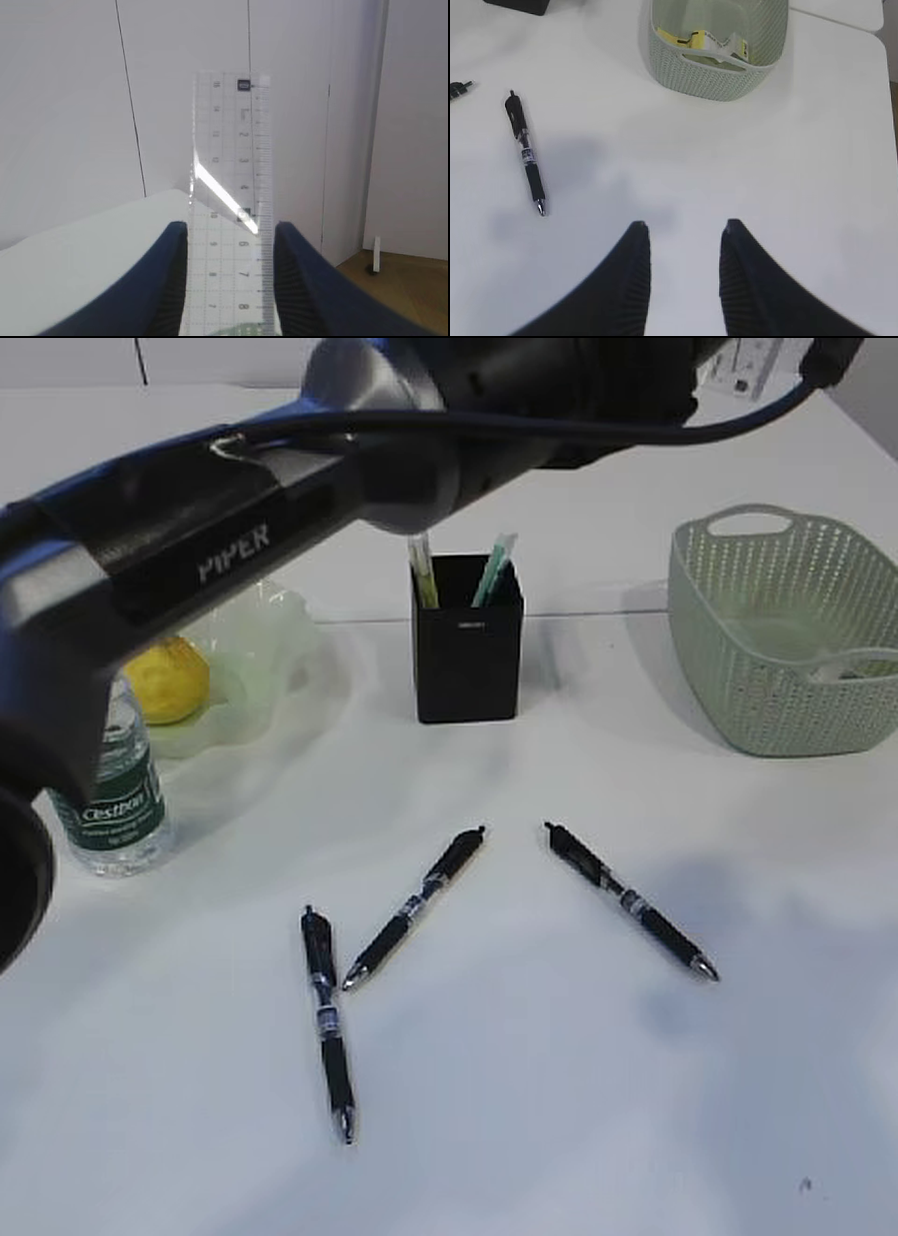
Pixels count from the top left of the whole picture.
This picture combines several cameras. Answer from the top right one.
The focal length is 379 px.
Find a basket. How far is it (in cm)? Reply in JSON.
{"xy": [718, 73], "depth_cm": 40.5}
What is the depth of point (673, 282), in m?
0.372
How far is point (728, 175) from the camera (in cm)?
43.4
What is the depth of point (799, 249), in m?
0.414
